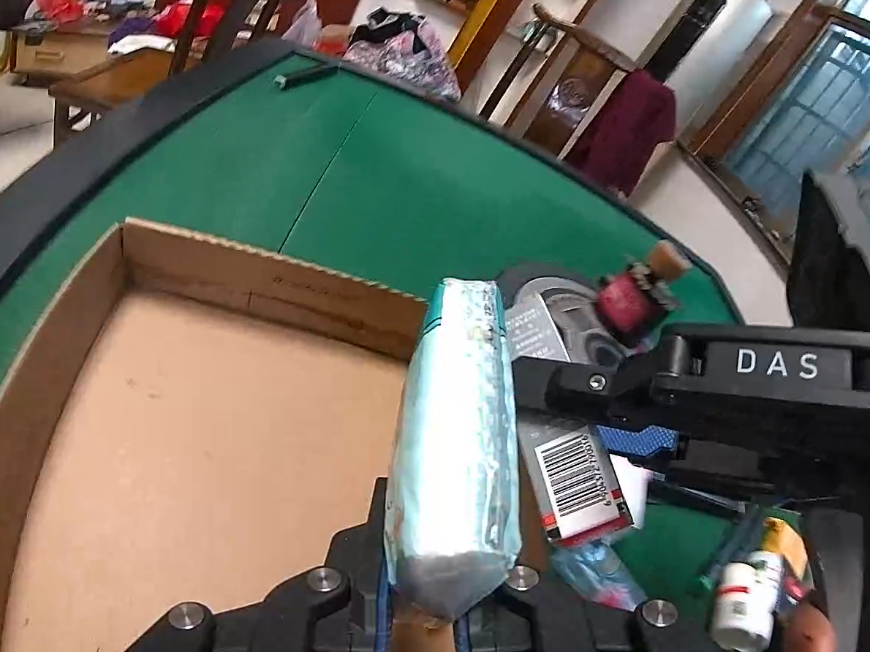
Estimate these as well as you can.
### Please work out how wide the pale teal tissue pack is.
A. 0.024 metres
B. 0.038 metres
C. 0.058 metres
A

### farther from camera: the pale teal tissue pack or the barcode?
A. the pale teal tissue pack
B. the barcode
B

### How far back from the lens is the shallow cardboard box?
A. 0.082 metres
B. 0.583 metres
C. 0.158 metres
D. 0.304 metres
C

